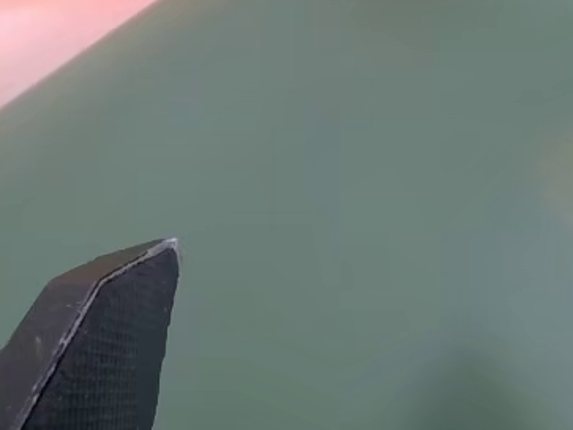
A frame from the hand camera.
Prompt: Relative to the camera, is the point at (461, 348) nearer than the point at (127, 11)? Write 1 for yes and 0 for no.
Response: 1

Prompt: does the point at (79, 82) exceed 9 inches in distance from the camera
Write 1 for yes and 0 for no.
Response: 0

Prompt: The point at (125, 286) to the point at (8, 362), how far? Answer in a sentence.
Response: The distance is about 0.7 inches.

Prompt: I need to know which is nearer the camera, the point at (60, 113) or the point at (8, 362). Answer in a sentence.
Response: The point at (8, 362) is in front.

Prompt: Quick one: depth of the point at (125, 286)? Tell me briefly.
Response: 3.2 inches.

